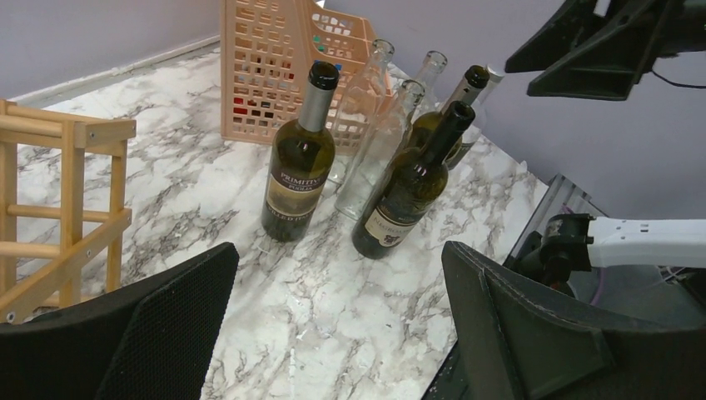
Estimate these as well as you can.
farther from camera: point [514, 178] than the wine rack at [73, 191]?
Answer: Yep
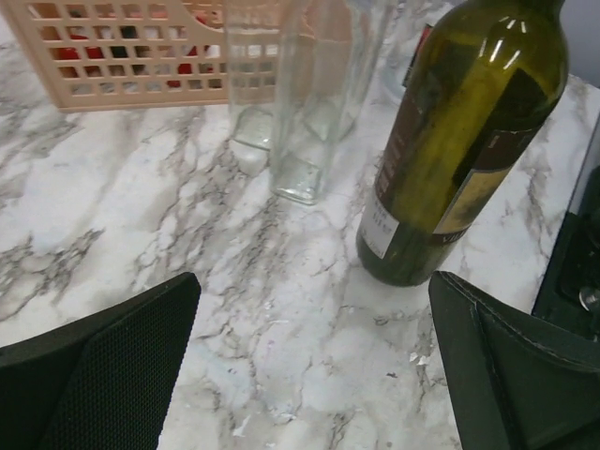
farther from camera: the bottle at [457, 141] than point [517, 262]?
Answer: Nope
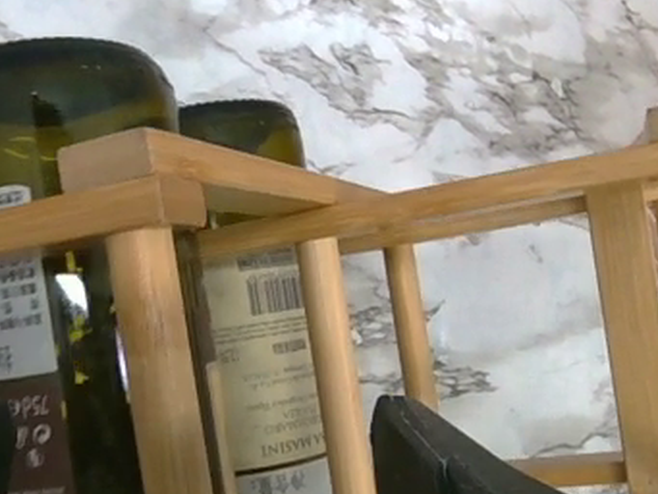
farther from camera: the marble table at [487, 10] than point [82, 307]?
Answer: Yep
